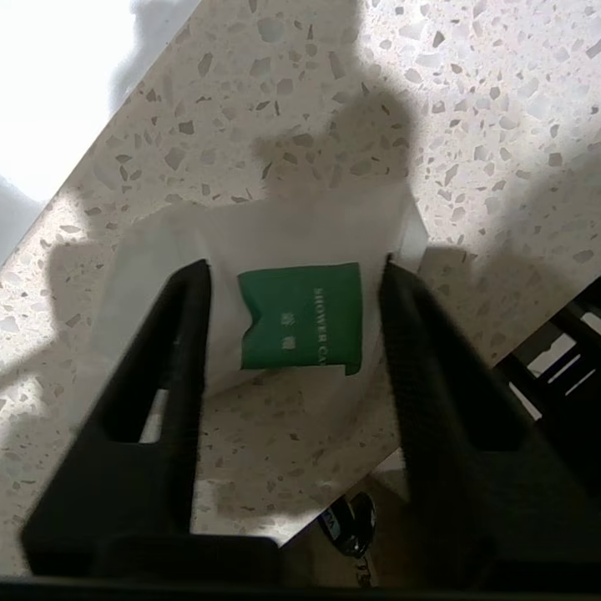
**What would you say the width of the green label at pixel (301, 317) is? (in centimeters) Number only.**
2.5

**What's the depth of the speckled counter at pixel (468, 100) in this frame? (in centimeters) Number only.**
13.0

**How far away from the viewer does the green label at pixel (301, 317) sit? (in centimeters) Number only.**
12.6

